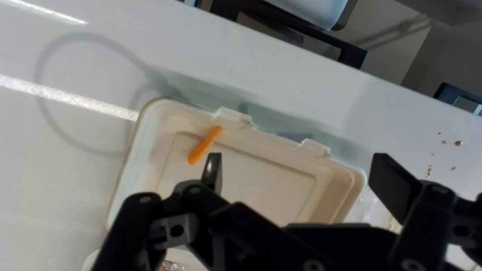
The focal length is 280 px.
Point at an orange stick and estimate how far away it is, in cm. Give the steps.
Pixel: (200, 151)
Edge pixels: (189, 163), (221, 128)
Size in the image = √((221 - 189)² + (163 - 128)²) = 47 px
Real size ≈ 4.6 cm
Distance = focal length · real size / size in the image = 280 · 4.6 / 47 = 27.4 cm
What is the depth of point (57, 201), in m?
0.275
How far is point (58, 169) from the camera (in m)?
0.263
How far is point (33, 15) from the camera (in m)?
0.213
